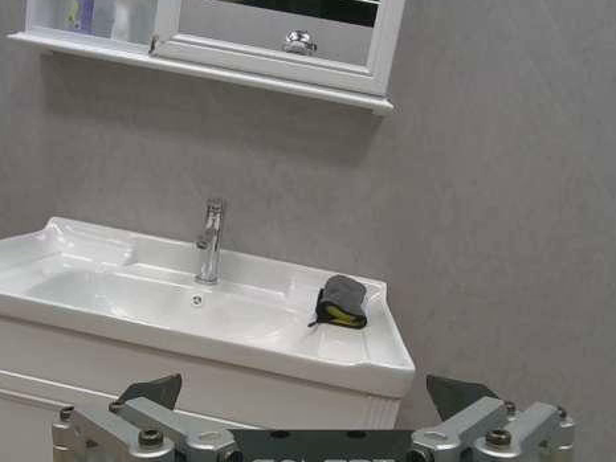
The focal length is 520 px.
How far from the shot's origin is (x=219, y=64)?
3.432ft

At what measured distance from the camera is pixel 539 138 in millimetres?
1152

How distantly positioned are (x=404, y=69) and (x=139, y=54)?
554mm

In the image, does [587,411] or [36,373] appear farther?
[587,411]

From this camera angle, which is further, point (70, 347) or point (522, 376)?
point (522, 376)

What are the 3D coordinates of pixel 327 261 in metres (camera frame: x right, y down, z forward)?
(0.044, 0.071, 1.202)

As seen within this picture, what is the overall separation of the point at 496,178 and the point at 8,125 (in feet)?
3.674

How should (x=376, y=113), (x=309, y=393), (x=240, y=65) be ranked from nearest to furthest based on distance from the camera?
1. (x=309, y=393)
2. (x=240, y=65)
3. (x=376, y=113)

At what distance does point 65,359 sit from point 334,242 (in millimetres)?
634

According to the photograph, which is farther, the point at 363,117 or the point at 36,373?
the point at 363,117

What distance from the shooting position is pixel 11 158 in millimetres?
1195

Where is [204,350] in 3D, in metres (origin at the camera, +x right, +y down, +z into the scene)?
(-0.152, 0.176, 0.745)

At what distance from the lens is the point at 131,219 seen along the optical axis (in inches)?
47.38

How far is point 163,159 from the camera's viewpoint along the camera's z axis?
1.183 meters

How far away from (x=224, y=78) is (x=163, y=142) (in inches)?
9.09

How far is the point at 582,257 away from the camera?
1181 mm

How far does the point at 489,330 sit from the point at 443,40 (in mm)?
653

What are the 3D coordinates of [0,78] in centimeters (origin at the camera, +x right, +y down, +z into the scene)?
(-71.0, -35.2, 117.3)

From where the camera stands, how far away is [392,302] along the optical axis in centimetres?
121.0

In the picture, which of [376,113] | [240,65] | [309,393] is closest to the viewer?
[309,393]

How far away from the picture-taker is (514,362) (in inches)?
47.95

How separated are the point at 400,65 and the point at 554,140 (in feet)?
1.209

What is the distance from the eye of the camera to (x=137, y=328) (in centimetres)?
74.0
